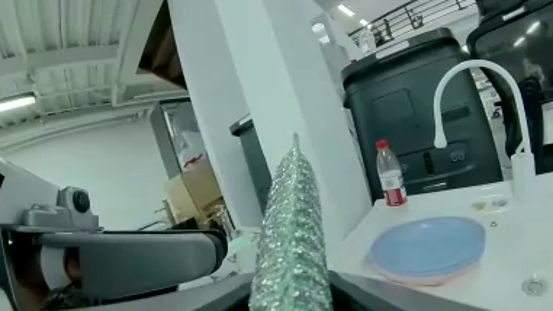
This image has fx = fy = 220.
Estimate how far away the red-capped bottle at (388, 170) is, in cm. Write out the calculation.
True span ≈ 19.7 cm
Edge pixels: (381, 140), (398, 206)
Span in pixels = √((398 − 381)² + (206 − 140)²) = 68 px
Depth = focal length × true span / span in pixels = 220 × 19.7 / 68 = 63.7 cm
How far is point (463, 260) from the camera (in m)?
0.320
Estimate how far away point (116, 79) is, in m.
2.295
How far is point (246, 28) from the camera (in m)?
0.646
